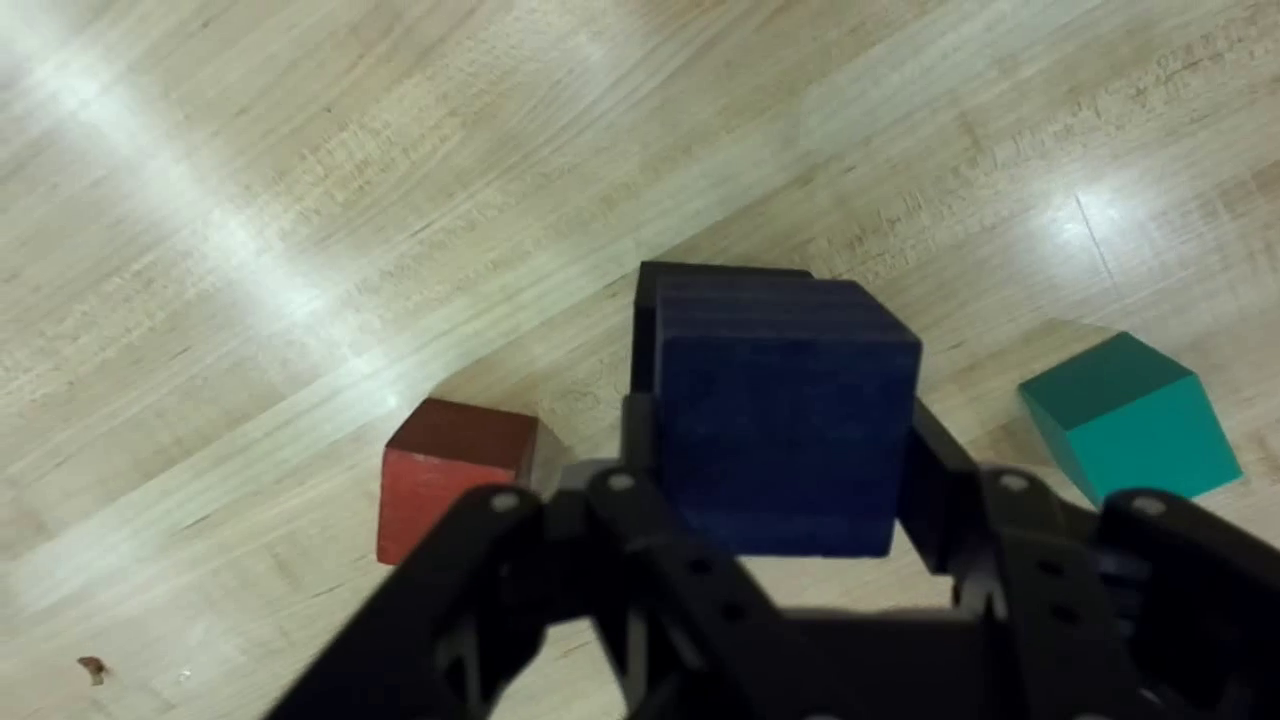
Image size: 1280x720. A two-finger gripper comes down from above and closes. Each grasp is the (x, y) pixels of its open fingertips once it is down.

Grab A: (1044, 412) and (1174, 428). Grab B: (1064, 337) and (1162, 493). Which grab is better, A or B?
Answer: B

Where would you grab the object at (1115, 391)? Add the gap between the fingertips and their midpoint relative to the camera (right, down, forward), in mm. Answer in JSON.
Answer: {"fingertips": [[1001, 408], [1223, 416]], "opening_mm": 82, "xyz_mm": [179, 20, 279]}

